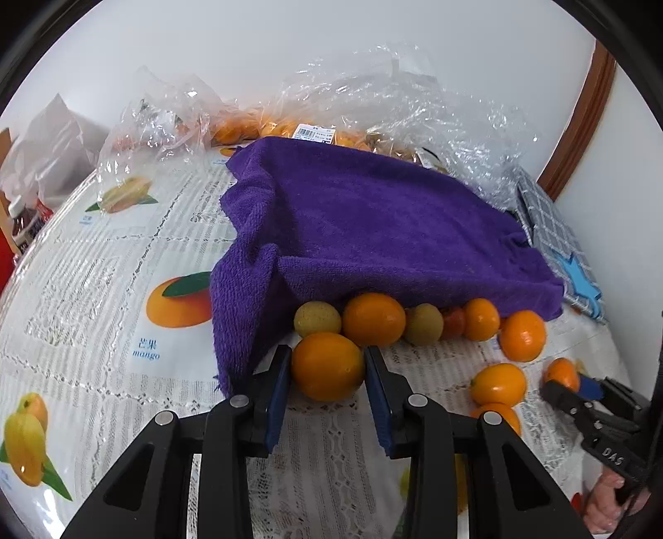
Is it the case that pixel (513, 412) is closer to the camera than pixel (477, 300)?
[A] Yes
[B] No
A
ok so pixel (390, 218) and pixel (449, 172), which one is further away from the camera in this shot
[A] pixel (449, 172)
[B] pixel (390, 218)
A
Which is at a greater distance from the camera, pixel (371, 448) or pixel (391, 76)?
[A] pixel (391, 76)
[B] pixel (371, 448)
A
